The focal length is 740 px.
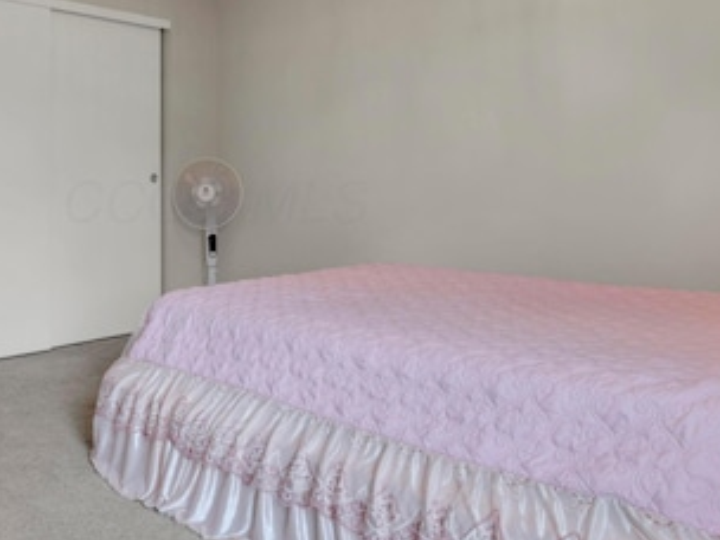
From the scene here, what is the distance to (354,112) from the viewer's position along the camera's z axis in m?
4.07

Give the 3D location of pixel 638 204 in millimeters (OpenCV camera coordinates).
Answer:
(1105, -284, 3298)

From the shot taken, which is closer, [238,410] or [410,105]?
[238,410]

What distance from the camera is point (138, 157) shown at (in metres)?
4.34

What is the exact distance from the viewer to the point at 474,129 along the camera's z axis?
3.68m

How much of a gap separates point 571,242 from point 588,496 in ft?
6.79

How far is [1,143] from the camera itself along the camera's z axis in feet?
11.8

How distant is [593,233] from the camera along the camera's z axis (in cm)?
342

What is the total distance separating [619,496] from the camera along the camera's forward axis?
59.8 inches

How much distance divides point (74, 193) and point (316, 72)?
1.56m

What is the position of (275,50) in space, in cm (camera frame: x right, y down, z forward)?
(-51, -133, 437)

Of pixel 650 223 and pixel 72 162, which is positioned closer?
pixel 650 223

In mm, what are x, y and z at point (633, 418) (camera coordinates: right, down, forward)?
(490, 266, 1535)

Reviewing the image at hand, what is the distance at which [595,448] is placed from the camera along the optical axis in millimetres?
1559

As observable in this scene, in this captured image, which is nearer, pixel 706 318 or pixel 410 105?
pixel 706 318

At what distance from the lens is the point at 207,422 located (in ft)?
6.82

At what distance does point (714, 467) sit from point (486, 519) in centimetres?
42

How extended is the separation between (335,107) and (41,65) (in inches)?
64.8

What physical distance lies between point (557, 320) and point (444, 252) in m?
1.69

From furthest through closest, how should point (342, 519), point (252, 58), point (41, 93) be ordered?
point (252, 58) > point (41, 93) > point (342, 519)

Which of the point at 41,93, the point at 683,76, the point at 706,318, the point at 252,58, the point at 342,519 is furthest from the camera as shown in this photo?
the point at 252,58

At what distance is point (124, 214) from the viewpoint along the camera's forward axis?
4.32 meters

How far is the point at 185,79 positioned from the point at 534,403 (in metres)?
3.54
